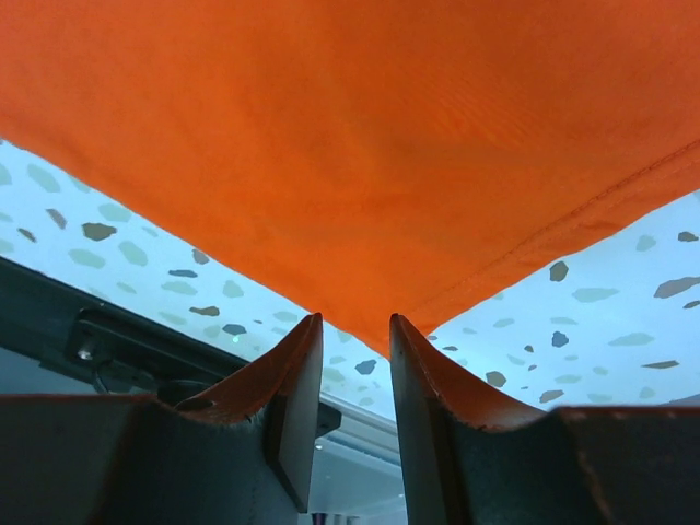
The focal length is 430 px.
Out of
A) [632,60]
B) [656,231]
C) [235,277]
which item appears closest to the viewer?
[632,60]

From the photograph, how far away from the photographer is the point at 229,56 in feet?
0.47

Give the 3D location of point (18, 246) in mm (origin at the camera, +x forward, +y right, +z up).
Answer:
(235, -189, 13)

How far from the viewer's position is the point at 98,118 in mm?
169

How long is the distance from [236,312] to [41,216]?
11.1 cm

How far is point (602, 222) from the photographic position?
17.3 cm

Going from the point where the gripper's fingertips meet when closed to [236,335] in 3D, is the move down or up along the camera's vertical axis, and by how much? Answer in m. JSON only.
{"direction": "down", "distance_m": 0.024}

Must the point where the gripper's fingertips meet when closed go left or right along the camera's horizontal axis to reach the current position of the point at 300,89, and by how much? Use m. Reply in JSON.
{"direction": "left", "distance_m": 0.019}

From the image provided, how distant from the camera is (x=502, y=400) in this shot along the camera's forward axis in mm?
74

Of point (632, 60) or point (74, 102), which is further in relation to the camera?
point (74, 102)

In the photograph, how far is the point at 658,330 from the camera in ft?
0.74

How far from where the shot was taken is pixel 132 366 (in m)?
0.30

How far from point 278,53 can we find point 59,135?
105mm

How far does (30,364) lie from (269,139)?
12.15 inches

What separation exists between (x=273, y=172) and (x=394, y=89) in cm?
6.1

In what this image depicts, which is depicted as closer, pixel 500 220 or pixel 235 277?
pixel 500 220

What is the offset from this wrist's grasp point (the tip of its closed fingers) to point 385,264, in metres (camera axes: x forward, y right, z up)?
(0.060, 0.014, 0.020)

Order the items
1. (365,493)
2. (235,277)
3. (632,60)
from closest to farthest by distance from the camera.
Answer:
(632,60), (235,277), (365,493)

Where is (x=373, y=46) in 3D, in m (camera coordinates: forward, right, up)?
(0.136, 0.005, 0.071)

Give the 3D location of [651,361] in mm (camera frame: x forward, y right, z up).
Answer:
(245, 169, -53)

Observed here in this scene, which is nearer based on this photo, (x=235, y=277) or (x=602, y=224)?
(x=602, y=224)

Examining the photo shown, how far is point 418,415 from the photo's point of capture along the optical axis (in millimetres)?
80

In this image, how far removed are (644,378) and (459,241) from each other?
0.17 m

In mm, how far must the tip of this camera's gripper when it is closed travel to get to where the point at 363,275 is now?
70

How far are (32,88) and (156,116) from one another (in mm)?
47

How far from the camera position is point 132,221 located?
0.690ft

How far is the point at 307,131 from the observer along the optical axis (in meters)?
0.16
